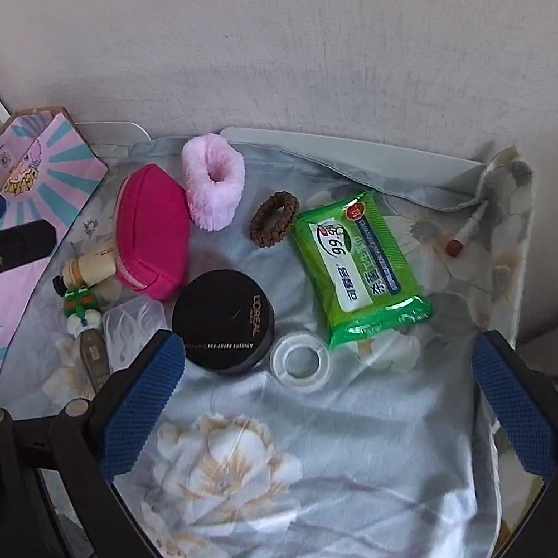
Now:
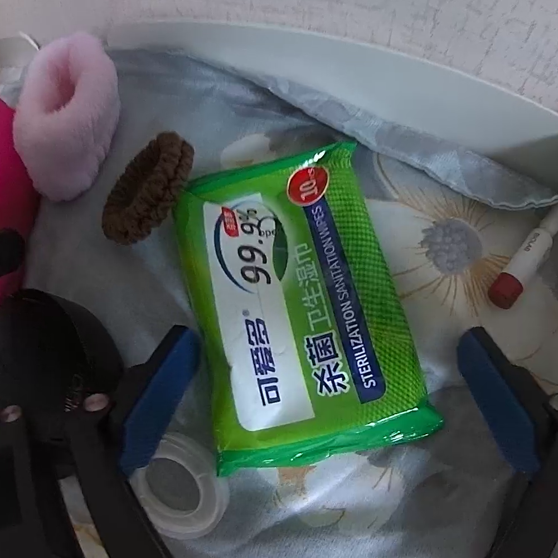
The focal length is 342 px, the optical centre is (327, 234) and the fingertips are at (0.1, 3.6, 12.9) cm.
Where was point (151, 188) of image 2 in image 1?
[281, 218]
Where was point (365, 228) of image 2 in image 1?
[384, 227]
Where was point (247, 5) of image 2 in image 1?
[312, 124]
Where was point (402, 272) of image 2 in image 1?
[403, 244]
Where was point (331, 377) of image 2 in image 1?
[377, 287]
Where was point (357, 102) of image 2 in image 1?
[371, 169]
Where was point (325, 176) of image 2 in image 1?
[363, 206]
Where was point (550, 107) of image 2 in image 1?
[463, 158]
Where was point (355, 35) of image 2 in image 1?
[368, 138]
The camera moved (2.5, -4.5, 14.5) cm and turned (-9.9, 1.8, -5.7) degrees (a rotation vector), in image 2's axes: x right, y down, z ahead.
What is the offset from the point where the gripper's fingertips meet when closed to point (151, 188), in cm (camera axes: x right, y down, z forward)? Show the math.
Match in image 1: (281, 218)
Lens distortion: too large to triangulate
Depth by eye ~ 11.2 cm
Right of the camera ~ -6.4 cm
Down from the camera ~ -1.7 cm
Offset = (right, down, depth) - fingertips = (-6.4, -1.7, 11.2) - (0.1, 3.6, 12.9) = (-6.5, -5.3, -1.7) cm
Would closing now pinch that exact spot? no
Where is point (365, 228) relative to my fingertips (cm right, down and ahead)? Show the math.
Match in image 1: (384, 227)
Lens distortion: small
With the camera's turn undone = (384, 227) rotated by (9.9, -1.8, 5.7) degrees = (377, 173)
Parallax in y = 173 - 228 = -55 px
Pixels from centre = 173 - 234 = -61 px
Depth = (focal length * move down - pixels from centre * move ahead) / parallax = (342 * (-4.5) - (-61) * 14.5) / (-55) = (-1539 - (-884.5)) / (-55) = -654.5 / (-55) = 11.9 cm
Right of the camera = (x - centre x) * depth / focal length = (365 - 327) * 11.9 / 342 = 1.3 cm
Down from the camera = (y - centre y) * depth / focal length = (228 - 234) * 11.9 / 342 = -0.2 cm
Offset = (right, down, depth) - fingertips = (1.3, -0.2, 11.9) - (0.1, 3.6, 12.9) = (1.2, -3.8, -1.0) cm
Would closing now pinch that exact spot? no
